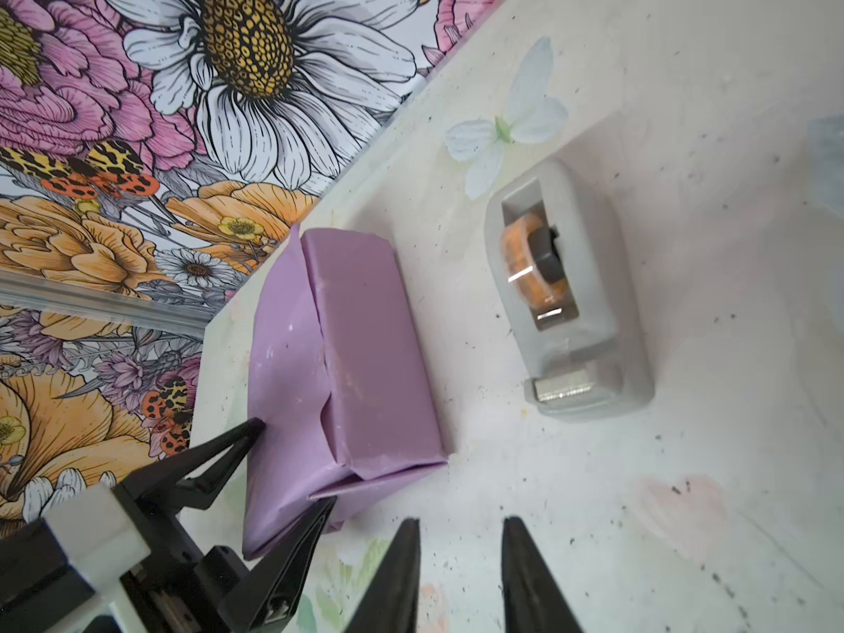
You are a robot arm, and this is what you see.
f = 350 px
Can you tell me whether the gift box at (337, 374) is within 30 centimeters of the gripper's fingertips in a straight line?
Yes.
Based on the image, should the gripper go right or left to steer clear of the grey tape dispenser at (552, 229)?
left
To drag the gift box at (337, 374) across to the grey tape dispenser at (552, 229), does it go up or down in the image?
up
